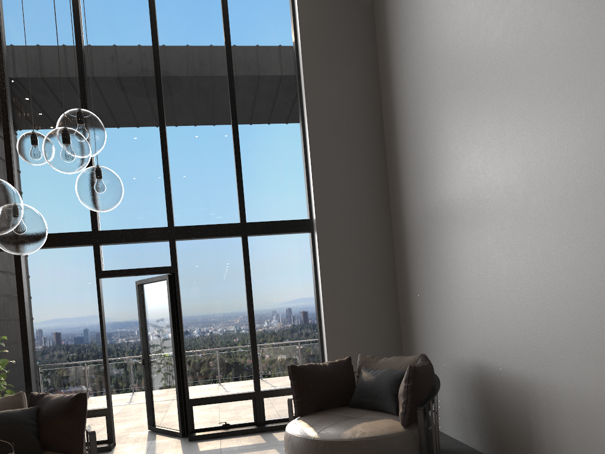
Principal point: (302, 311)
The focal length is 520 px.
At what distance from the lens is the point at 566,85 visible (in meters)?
3.18

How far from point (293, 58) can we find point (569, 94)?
4.18 m

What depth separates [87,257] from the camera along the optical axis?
606 cm

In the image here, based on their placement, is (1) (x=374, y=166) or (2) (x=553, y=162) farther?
(1) (x=374, y=166)

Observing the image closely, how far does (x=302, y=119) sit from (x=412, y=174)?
1.65m

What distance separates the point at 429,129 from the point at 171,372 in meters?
4.03

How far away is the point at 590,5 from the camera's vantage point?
2.94 metres

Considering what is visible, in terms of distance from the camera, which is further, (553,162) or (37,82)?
(37,82)

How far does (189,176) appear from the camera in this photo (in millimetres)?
6261

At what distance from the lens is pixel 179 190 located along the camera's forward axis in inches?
246

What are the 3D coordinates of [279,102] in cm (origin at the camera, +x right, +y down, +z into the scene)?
(-29, -260, 645)

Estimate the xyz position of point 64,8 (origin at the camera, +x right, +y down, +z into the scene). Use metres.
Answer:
(-2.78, -3.53, 6.04)

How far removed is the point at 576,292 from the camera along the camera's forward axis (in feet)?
10.7

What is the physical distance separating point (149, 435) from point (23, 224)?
15.3ft

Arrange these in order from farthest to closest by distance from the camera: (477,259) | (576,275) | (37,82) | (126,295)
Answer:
(126,295)
(37,82)
(477,259)
(576,275)

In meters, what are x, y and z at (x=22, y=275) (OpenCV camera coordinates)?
(-3.16, -0.40, 5.84)

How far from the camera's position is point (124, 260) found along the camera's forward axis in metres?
6.13

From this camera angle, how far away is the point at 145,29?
6.19m

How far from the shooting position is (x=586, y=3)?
9.72 ft

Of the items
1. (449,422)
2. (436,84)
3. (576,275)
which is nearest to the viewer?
(576,275)

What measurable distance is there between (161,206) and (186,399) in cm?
233

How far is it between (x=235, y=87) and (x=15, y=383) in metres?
4.36

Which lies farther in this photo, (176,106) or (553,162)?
(176,106)
